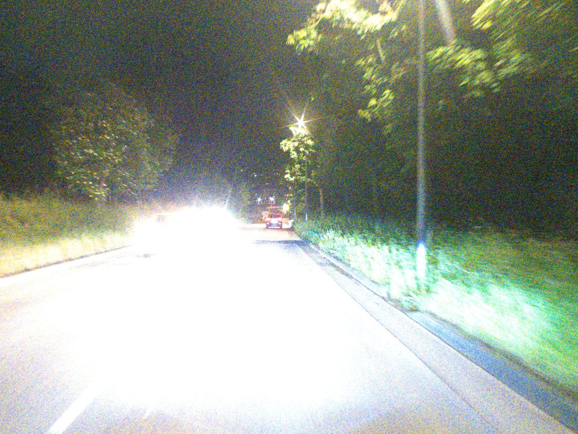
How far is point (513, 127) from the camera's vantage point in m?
22.3

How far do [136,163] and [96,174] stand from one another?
4.03 m

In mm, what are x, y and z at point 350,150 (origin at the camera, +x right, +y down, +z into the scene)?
(2532, -2611, 25164)

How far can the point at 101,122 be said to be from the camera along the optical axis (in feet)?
86.5

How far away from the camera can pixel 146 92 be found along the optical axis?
33376 mm

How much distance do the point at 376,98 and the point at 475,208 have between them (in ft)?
40.4

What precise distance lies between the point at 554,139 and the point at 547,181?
198 cm

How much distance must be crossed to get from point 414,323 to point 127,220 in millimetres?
25190

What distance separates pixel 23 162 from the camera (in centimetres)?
5335

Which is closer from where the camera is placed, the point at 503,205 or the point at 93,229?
the point at 93,229

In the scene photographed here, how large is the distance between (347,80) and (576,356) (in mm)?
15672

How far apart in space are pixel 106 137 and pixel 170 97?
318 inches

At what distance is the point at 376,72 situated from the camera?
55.9 ft

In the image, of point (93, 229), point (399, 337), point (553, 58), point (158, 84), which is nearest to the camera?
point (399, 337)

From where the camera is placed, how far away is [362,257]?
50.4 ft

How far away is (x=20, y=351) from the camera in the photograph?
21.9ft

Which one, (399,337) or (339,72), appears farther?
(339,72)

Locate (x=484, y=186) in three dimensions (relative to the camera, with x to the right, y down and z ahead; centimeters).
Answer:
(901, -133, 2830)

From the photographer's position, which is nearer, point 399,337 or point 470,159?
point 399,337

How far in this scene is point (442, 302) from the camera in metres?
8.63

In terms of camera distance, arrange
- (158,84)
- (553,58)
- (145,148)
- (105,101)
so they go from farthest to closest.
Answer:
1. (158,84)
2. (145,148)
3. (105,101)
4. (553,58)

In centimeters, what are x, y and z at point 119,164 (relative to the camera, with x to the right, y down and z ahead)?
(-810, -239, 2887)

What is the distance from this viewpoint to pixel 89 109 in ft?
85.8
